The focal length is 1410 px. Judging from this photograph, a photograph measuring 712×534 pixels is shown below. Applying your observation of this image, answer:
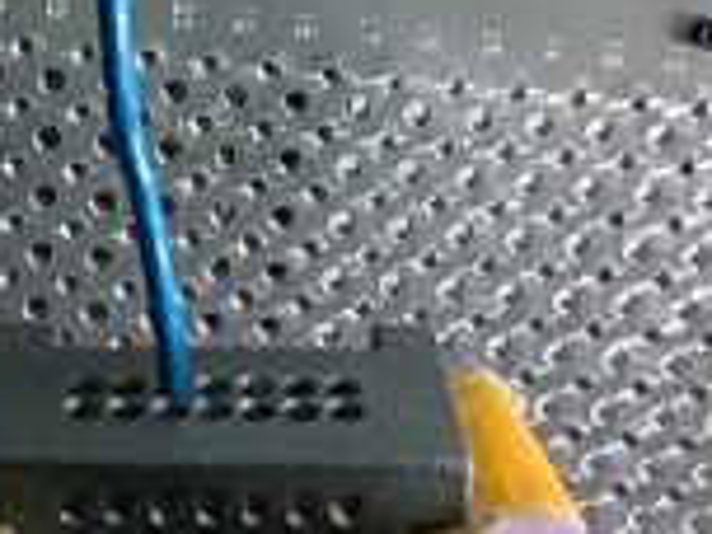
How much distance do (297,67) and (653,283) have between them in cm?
14.5

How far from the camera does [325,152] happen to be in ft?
1.538

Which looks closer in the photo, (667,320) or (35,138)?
(35,138)

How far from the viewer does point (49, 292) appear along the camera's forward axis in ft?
1.556

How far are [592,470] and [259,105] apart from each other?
0.183 meters

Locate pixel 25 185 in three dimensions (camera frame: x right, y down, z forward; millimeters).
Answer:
(-110, -27, 460)

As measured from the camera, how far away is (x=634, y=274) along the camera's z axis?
49.7 cm

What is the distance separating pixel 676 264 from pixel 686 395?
0.165 ft

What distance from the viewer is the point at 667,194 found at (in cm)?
48.9

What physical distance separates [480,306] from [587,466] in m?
0.075

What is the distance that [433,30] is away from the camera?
459mm

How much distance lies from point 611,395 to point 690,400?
2.8cm

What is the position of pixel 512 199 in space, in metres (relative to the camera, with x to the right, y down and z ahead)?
(0.052, -0.023, 0.482)

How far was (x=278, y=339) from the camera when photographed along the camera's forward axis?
492mm

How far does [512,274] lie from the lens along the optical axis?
49.2cm

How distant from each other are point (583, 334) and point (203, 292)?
0.437ft

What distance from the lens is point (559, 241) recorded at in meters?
0.490

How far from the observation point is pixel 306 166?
47.0 cm

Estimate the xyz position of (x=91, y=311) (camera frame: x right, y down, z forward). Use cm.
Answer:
(-9.1, 1.6, 48.2)
